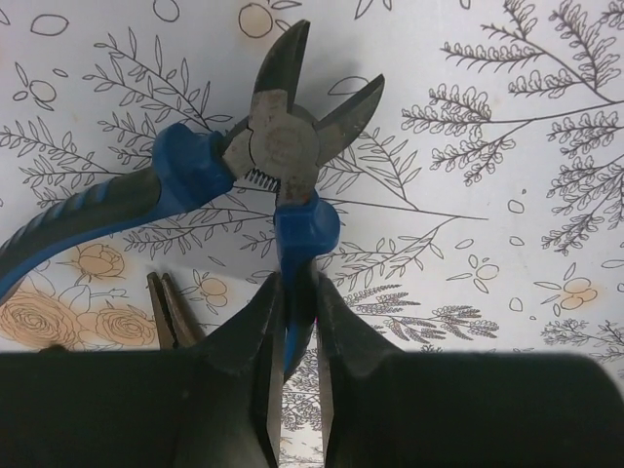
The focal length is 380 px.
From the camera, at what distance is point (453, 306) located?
6.11 inches

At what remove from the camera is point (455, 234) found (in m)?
0.133

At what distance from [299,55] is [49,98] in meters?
0.075

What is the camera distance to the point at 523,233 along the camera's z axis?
0.132m

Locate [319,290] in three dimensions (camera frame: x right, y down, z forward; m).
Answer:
(0.005, 0.017, 0.124)

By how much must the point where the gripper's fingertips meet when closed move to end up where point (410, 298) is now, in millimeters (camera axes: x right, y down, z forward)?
(44, 7, 4)

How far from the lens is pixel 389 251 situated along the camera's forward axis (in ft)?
0.456

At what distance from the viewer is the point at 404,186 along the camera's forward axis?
0.402 ft

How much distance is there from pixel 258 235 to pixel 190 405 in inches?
4.04

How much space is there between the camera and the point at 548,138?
111 mm

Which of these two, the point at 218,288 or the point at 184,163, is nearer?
the point at 184,163

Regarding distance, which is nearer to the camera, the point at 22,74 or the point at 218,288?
the point at 22,74

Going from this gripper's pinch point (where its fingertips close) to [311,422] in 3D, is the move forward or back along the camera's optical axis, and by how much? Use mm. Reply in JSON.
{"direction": "forward", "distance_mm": 68}

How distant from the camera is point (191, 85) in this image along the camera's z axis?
10.6 cm

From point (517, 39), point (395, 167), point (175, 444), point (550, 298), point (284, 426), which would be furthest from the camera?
point (284, 426)

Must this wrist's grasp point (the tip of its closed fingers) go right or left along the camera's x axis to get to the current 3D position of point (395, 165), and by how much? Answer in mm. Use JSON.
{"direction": "right", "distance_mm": 30}

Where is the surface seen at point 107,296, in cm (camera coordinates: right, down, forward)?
(-8.3, 2.5, 15.9)

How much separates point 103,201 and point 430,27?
99 millimetres

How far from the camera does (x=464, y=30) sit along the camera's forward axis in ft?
0.311

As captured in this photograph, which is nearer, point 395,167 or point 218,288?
point 395,167

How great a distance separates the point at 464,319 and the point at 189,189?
123 millimetres

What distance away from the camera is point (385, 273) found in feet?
0.478

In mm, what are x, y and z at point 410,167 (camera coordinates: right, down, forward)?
(33, -22, 119)

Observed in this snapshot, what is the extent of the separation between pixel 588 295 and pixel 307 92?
0.135 m

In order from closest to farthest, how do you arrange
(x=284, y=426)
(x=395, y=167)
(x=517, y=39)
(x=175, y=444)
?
(x=175, y=444), (x=517, y=39), (x=395, y=167), (x=284, y=426)

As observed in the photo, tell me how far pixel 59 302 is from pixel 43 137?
3.10 inches

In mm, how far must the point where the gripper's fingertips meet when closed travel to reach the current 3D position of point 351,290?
20
